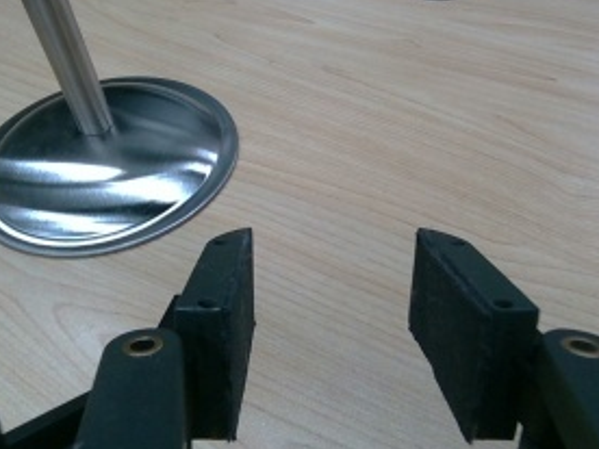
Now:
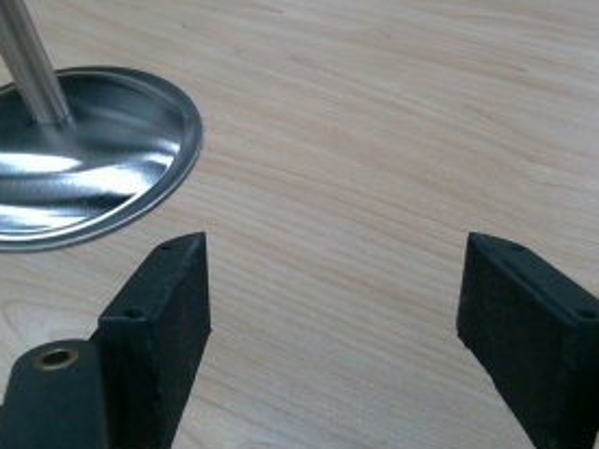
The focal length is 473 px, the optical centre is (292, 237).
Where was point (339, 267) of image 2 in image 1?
[374, 276]
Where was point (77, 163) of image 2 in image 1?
[121, 172]
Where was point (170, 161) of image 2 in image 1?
[209, 170]
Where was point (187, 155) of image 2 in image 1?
[225, 164]
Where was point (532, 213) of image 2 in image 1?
[564, 225]
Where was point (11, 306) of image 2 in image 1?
[63, 310]
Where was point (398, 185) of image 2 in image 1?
[430, 195]
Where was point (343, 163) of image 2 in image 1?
[376, 174]
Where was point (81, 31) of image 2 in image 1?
[119, 42]
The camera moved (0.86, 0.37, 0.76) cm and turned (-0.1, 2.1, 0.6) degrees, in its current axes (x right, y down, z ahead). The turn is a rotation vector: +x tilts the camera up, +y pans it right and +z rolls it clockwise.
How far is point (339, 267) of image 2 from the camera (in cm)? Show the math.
Same point in image 1: (374, 276)
Lens distortion: small
Without the rotation = (374, 276) rotated by (0.1, -2.1, -0.6) degrees = (357, 274)
Parallax in x = 357 − 339 = 18 px
Pixels from centre = 357 − 292 = 65 px
Depth = (focal length × move right − pixels from centre × move ahead) / parallax = (473 × 0.86 − 65 × 0.76) / 18 = (406.78 − 49.4) / 18 = 357.38 / 18 = 19.9 cm
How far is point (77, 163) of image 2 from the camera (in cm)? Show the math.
Same point in image 1: (121, 172)
Lens distortion: small
Without the rotation = (121, 172) rotated by (0.1, -2.1, -0.6) degrees = (100, 172)
Parallax in x = 100 − 77 = 23 px
Pixels from centre = 100 − 292 = -192 px
Depth = (focal length × move right − pixels from centre × move ahead) / parallax = (473 × 0.86 − (-192) × 0.76) / 23 = (406.78 − (-145.92)) / 23 = 552.7 / 23 = 24.0 cm
